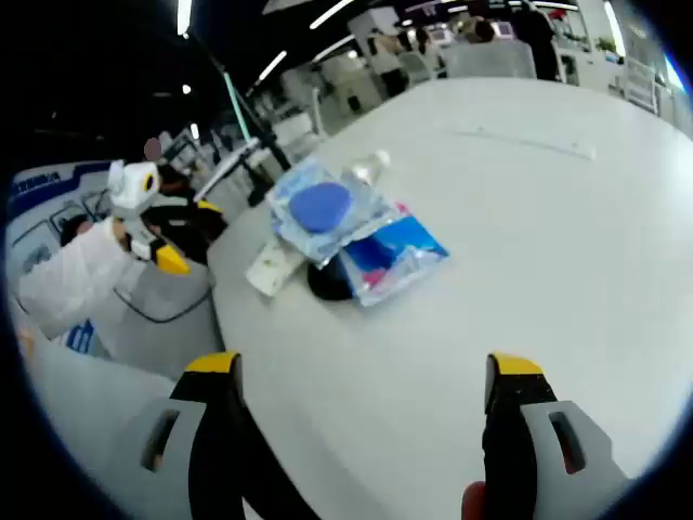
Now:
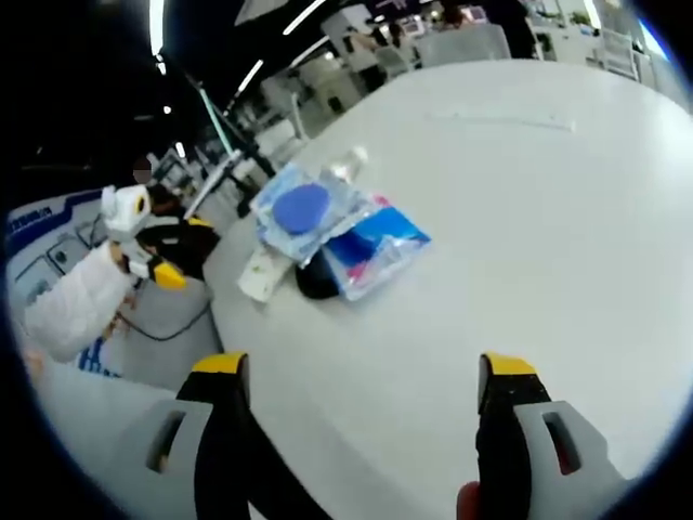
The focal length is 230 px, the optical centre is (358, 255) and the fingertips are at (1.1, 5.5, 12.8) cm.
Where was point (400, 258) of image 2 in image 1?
[418, 269]
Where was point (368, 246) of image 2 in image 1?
[389, 254]
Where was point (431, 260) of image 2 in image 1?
[449, 273]
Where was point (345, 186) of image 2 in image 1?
[368, 190]
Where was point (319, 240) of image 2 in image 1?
[339, 242]
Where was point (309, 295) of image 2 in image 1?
[320, 295]
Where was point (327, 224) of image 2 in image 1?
[348, 227]
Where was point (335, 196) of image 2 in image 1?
[356, 198]
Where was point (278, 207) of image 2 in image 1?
[296, 202]
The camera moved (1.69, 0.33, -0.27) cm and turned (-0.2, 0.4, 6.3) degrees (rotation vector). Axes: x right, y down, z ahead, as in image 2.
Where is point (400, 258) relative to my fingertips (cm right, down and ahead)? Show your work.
In image 1: (418, 269)
Lens distortion: too large to triangulate
Estimated depth ~ 21.2 cm
Right of the camera = (x - centre x) * depth / focal length = (400 - 358) * 21.2 / 230 = 3.9 cm
Down from the camera = (y - centre y) * depth / focal length = (258 - 255) * 21.2 / 230 = 0.3 cm
Offset = (right, down, depth) - fingertips = (3.9, 0.3, 21.2) - (1.1, 5.5, 12.8) = (2.8, -5.2, 8.4) cm
Between the fingers? no
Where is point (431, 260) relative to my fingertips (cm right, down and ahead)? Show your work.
In image 1: (449, 273)
Lens distortion: too large to triangulate
Estimated depth ~ 21.7 cm
Right of the camera ~ 7.1 cm
Down from the camera ~ 0.5 cm
Offset = (right, down, depth) - fingertips = (7.1, 0.5, 21.7) - (1.1, 5.5, 12.8) = (6.0, -5.0, 8.9) cm
Between the fingers? no
